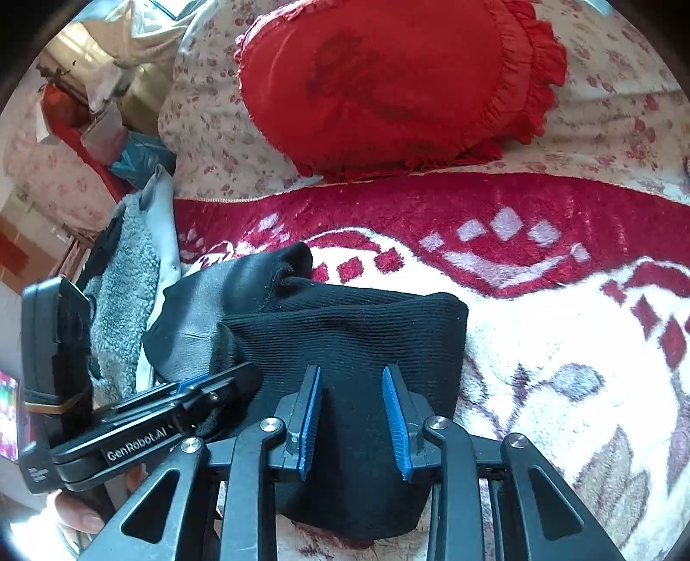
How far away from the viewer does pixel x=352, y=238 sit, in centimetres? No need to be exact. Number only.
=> 22
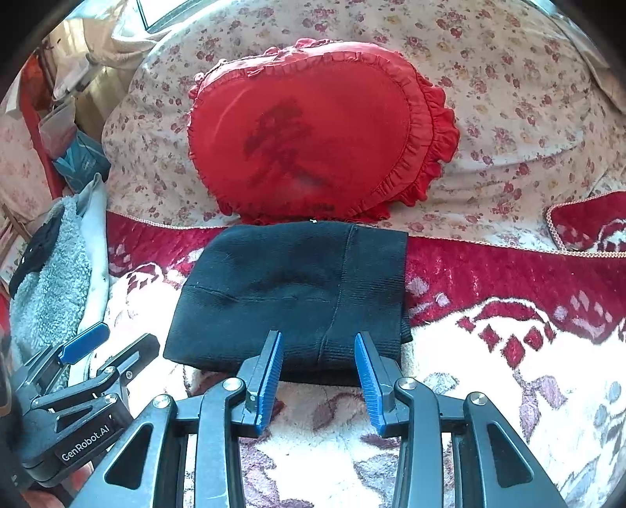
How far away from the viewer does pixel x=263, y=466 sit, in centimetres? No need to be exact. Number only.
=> 15
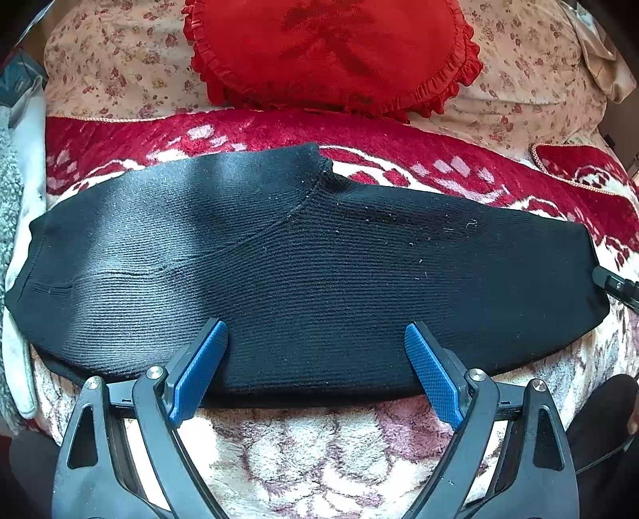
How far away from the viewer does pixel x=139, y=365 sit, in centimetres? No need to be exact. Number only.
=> 9
